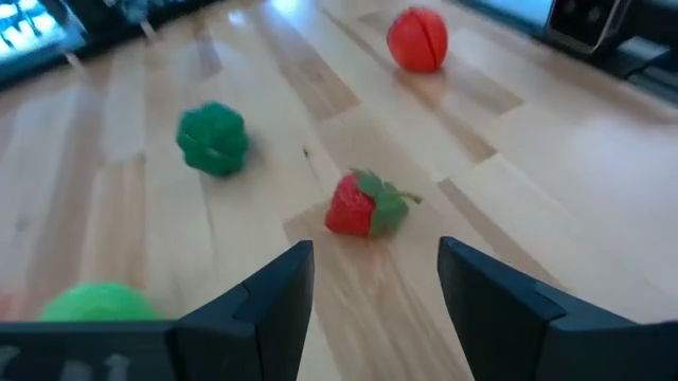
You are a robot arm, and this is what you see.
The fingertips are 6.4 centimeters off the tabletop.
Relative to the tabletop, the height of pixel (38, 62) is 1.5 centimeters.
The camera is 16.0 centimeters above the tabletop.
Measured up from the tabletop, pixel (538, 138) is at 0.0 centimeters.
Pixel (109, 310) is 3.8 centimeters above the tabletop.
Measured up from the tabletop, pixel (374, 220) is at 1.6 centimeters.
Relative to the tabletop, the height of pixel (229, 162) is 1.5 centimeters.
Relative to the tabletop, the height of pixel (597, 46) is 1.6 centimeters.
